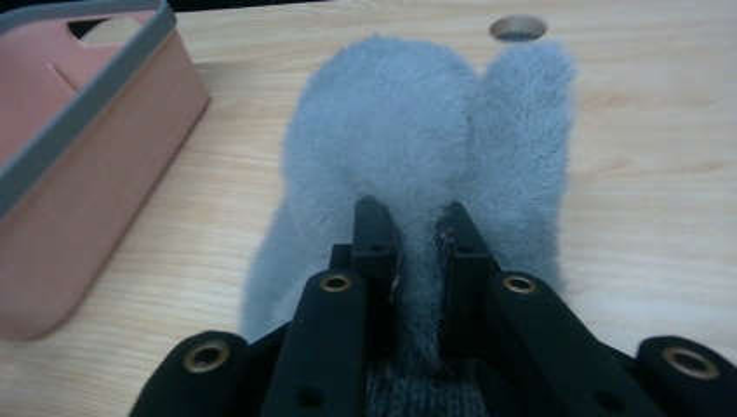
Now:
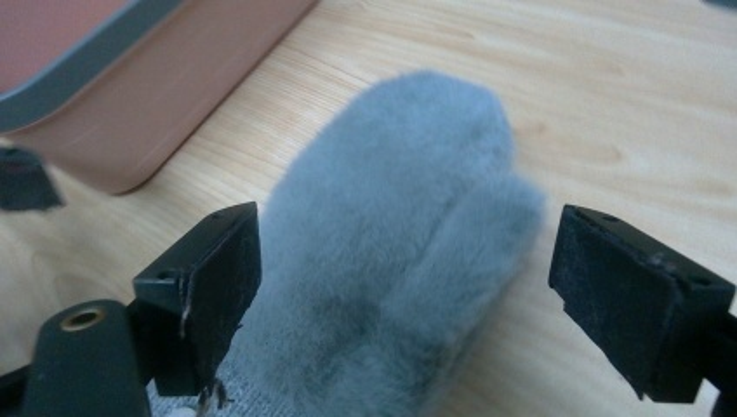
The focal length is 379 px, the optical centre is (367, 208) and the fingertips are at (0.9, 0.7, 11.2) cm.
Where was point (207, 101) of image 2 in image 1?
[122, 217]
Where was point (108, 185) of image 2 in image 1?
[27, 326]
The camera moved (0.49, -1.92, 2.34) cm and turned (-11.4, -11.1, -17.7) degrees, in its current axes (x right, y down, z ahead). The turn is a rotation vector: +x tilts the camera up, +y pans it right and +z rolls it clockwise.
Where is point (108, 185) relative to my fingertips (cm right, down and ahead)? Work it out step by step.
Same point in image 1: (27, 326)
Lens distortion: small
Without the rotation = (27, 326) rotated by (11.4, 11.1, 17.7) degrees = (138, 156)
Disparity in x = 138 - 108 = 30 px
Pixels from centre = 138 - 367 = -229 px
Depth = (focal length * move right - pixels from centre * move ahead) / disparity = (379 * 0.49 - (-229) * 2.34) / 30 = (185.71 - (-535.86)) / 30 = 721.57 / 30 = 24.1 cm
Right of the camera = (x - centre x) * depth / focal length = (108 - 367) * 24.1 / 379 = -16.5 cm
Down from the camera = (y - centre y) * depth / focal length = (185 - 208) * 24.1 / 379 = -1.5 cm
From the fingertips = (right, down, depth) - fingertips = (-16.5, -1.5, 24.1) - (0.9, 0.7, 11.2) = (-17.4, -2.2, 12.9) cm
Would the fingertips close on that exact spot? no
